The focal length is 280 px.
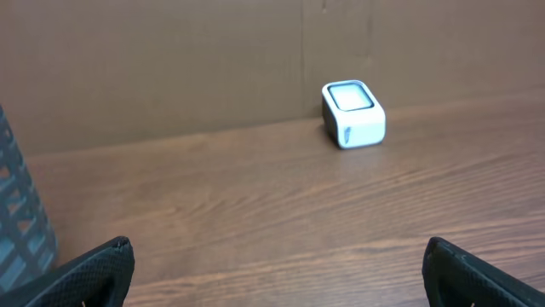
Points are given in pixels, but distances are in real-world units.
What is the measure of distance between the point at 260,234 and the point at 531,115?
0.62 meters

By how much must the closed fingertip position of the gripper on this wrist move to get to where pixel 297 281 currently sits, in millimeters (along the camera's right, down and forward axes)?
(25, 94, 183)

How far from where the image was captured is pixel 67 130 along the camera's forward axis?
1.904ft

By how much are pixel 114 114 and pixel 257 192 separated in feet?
1.25

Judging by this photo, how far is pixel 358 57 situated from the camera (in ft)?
1.94

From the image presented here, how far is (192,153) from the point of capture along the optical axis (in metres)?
0.53

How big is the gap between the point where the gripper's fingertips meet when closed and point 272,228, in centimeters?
25.6

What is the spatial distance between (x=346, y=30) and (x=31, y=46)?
599 millimetres

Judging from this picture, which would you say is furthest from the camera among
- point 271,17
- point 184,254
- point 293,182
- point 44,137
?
point 44,137

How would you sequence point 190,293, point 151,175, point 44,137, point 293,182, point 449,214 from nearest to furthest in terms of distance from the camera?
point 190,293
point 449,214
point 293,182
point 151,175
point 44,137

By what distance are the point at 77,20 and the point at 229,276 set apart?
522 millimetres

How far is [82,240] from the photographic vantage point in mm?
349

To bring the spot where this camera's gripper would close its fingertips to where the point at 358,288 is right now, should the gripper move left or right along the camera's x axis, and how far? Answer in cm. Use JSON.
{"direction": "right", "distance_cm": 8.3}

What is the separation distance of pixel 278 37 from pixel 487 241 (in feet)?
1.55

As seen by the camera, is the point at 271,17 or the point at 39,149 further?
the point at 39,149

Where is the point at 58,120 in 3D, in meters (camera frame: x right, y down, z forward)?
(-0.448, -0.071, 0.569)

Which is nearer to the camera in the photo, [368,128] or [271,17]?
[368,128]

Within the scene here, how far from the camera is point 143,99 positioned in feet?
1.88

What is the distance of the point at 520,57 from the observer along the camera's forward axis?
643 mm

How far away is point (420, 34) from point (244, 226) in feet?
1.80

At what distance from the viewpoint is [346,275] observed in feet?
0.91

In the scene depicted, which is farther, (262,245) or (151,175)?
(151,175)

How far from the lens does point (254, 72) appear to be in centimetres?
57.7

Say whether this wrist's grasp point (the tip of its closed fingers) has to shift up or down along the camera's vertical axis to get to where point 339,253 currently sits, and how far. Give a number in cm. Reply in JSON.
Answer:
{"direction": "down", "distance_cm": 7.5}

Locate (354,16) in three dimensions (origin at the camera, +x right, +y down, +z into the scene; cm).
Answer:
(16.3, -27.8, 55.4)

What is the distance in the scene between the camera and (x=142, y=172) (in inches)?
19.08

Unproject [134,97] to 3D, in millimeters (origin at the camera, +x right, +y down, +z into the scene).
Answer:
(-286, -118, 568)
